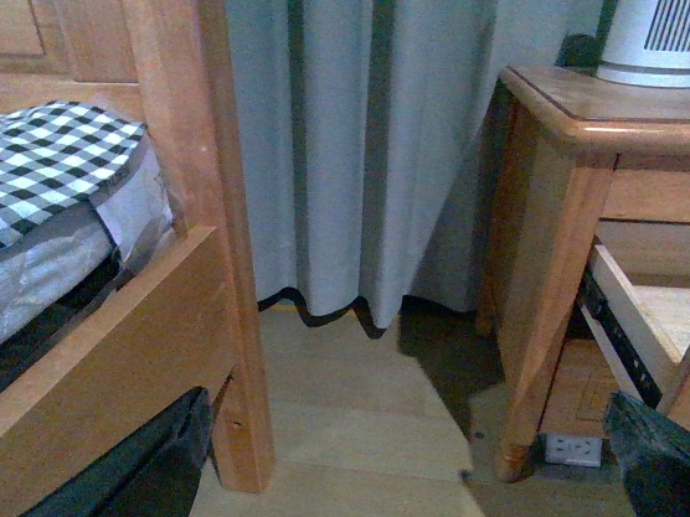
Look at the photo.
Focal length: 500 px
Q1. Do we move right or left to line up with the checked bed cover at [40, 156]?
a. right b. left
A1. b

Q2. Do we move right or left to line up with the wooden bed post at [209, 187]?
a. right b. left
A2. b

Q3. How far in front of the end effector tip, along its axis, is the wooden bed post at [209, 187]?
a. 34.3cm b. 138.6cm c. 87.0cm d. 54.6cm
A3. a

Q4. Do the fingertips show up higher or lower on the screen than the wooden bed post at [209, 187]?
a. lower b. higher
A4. a

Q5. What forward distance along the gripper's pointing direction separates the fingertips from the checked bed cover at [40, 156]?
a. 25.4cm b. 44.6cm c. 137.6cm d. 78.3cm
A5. a

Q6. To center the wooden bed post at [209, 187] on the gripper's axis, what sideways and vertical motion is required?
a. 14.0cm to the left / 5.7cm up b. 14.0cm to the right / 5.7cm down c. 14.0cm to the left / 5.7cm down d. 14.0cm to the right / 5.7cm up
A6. c

